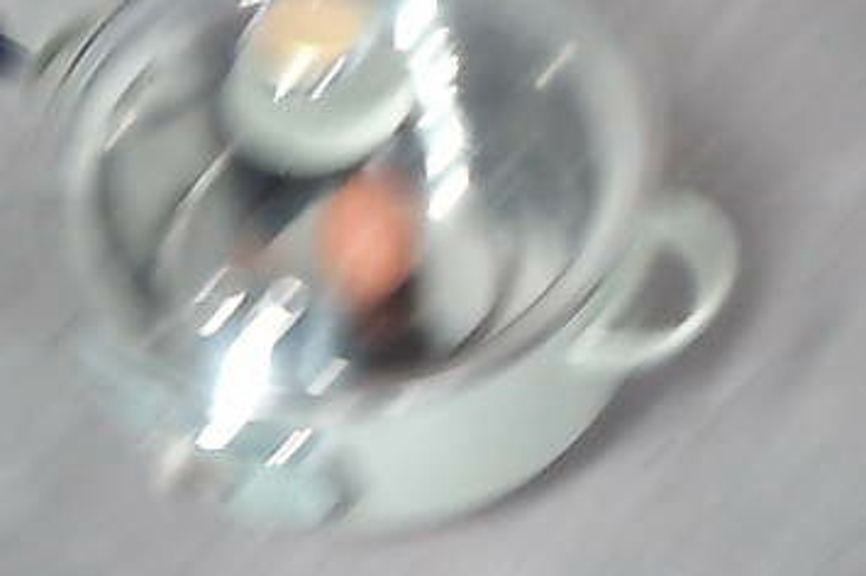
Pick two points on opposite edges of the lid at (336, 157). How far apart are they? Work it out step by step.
Physical size ≈ 22.5 cm
Edge pixels: (73, 250), (618, 58)
Apparent size = √((618 - 73)² + (250 - 58)²) = 578 px
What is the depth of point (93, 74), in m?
0.46
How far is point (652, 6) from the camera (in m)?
0.61
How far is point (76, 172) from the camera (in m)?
0.45
